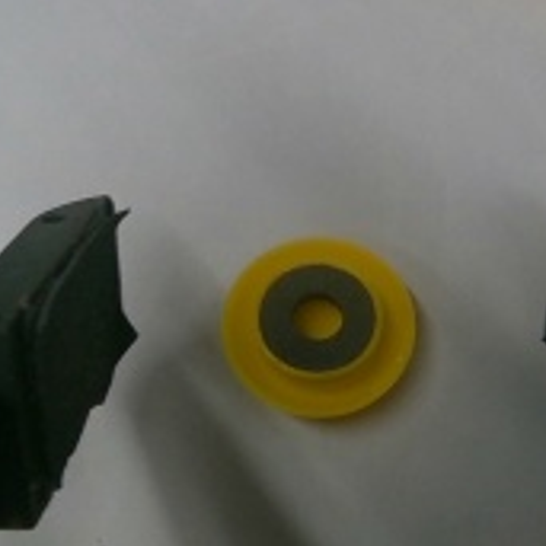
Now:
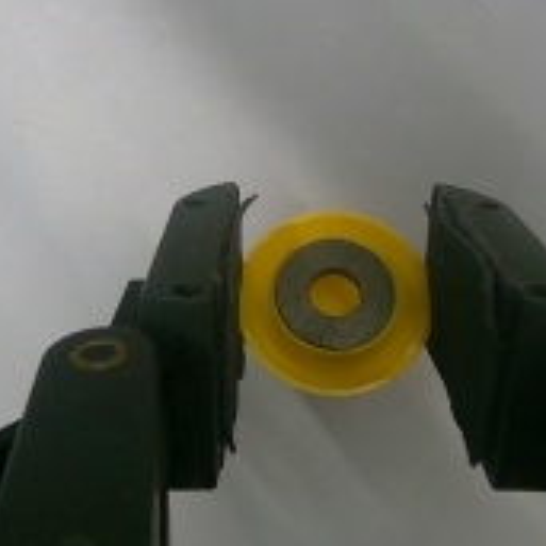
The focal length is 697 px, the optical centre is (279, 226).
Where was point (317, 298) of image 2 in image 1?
moved
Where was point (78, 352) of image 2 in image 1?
on the gripper
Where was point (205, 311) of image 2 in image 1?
on the gripper
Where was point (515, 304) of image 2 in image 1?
on the gripper
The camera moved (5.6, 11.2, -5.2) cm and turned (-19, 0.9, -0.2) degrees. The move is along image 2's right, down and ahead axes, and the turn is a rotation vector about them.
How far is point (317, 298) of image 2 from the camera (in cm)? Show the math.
Match in image 1: it moved, so can't triangulate
Depth by eye ≈ 8.8 cm
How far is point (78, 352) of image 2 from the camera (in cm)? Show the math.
Match in image 1: it moves with the camera, so can't triangulate
Depth by eye ≈ 7.0 cm
